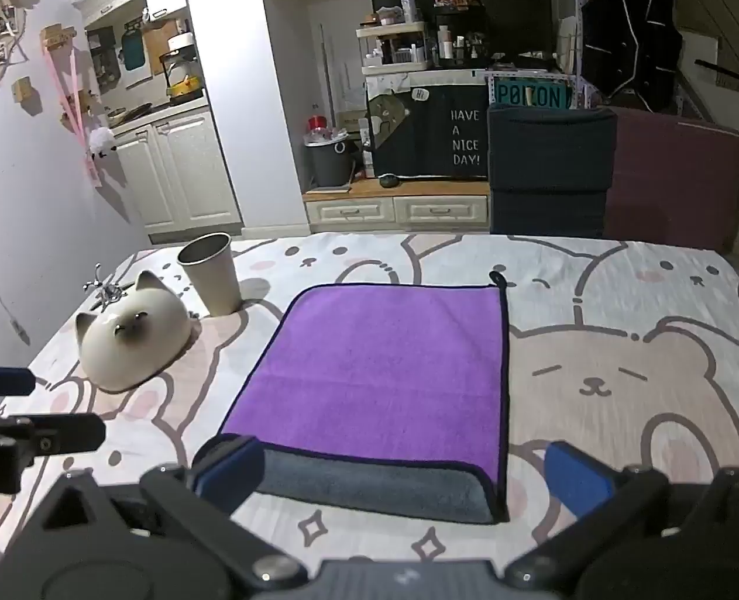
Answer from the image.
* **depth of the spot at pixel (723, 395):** 356mm
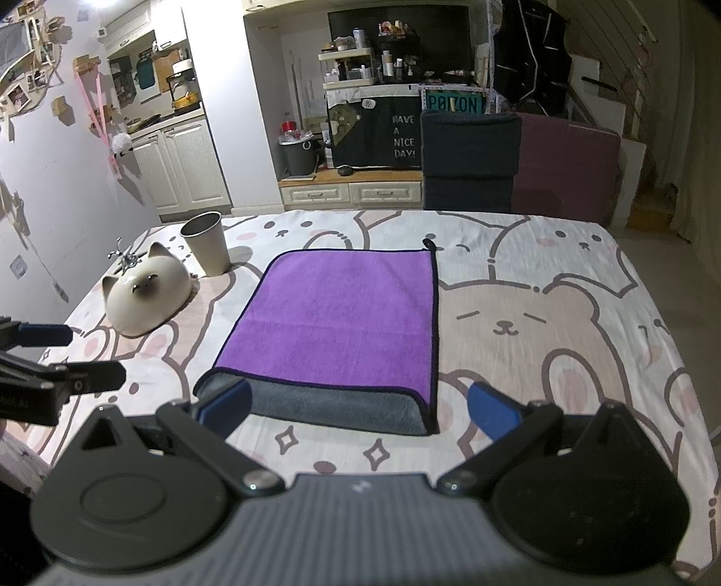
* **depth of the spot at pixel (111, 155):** 881mm
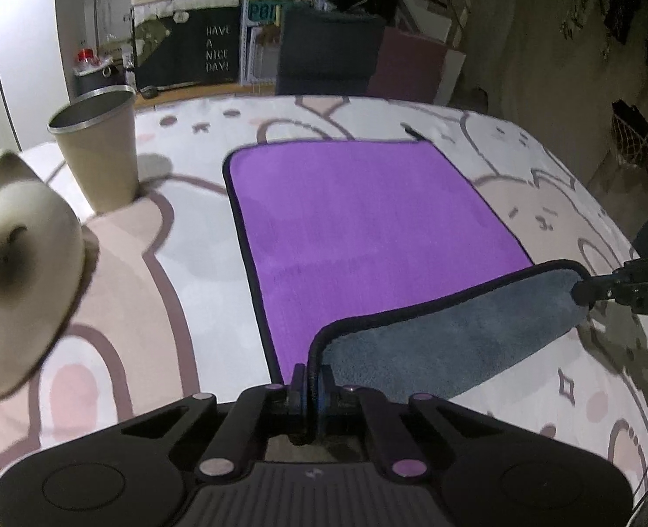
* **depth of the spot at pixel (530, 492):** 41mm
